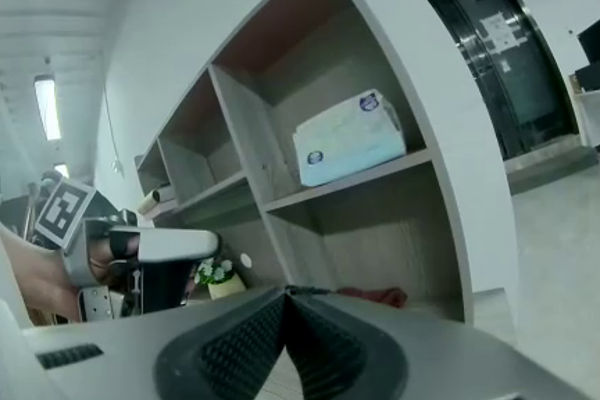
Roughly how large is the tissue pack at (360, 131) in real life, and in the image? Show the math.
Real span ~ 13.4 cm
Edge pixels: (296, 156), (398, 118)
Span in pixels = sqrt((398 - 296)**2 + (156 - 118)**2) = 109 px
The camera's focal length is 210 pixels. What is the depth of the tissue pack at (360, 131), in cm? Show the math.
Depth = focal length * real span / span in pixels = 210 * 13.4 / 109 = 25.8 cm
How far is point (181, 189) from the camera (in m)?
0.545
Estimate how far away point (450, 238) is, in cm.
28.5
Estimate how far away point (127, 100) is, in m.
1.082
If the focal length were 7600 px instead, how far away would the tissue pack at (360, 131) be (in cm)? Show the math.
Depth = focal length * real span / span in pixels = 7600 * 13.4 / 109 = 934.3 cm
